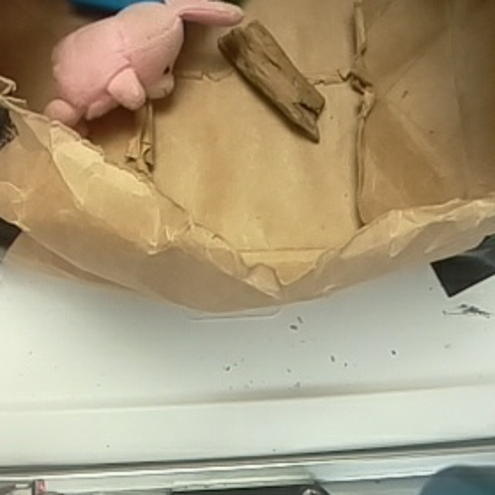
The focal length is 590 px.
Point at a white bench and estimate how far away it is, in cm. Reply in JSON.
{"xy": [220, 368], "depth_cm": 28.3}
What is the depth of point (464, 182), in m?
0.279
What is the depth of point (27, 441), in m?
0.282
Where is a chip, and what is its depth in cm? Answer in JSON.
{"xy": [273, 80], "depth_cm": 27.7}
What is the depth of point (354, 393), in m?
0.281
